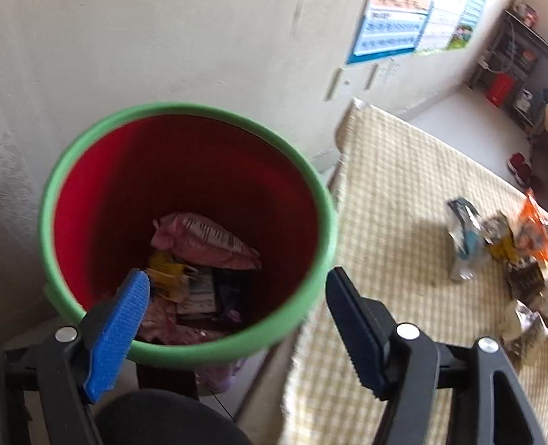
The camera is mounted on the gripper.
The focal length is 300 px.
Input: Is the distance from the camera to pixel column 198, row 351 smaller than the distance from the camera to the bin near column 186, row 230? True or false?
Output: true
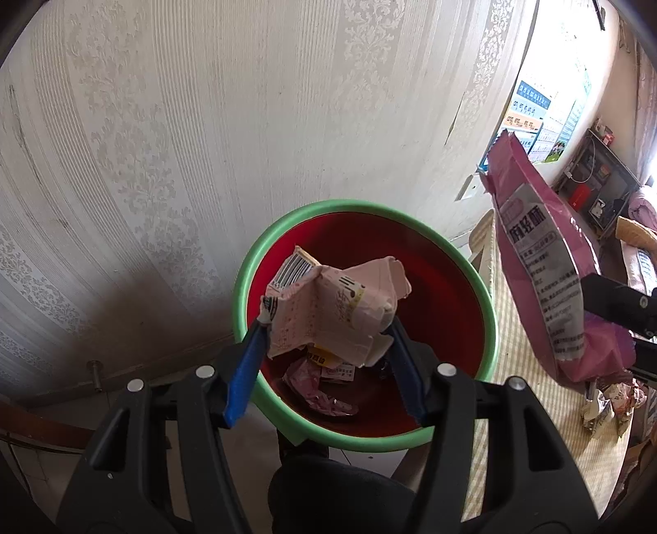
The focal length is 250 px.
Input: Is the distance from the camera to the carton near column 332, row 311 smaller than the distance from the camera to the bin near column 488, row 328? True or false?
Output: true
